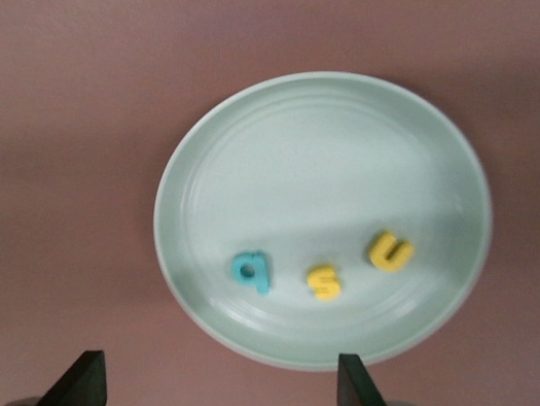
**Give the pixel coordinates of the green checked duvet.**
I can't find the green checked duvet in this picture.

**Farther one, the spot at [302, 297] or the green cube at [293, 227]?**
No green cube in view, so I can't say.

